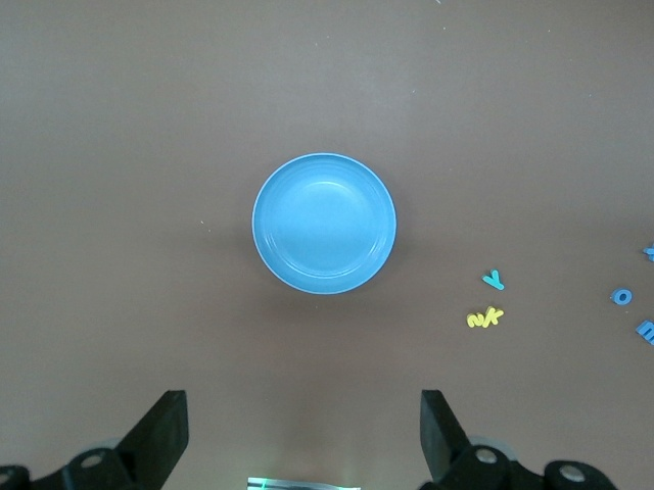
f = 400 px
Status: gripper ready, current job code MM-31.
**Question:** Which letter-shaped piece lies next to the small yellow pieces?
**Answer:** A teal Y-shaped piece lies next to the yellow pieces.

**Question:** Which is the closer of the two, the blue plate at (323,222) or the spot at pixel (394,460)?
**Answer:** Closer: the blue plate at (323,222)

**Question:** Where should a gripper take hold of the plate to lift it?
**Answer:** By its rim

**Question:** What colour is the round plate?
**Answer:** Blue

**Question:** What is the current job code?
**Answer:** MM-31

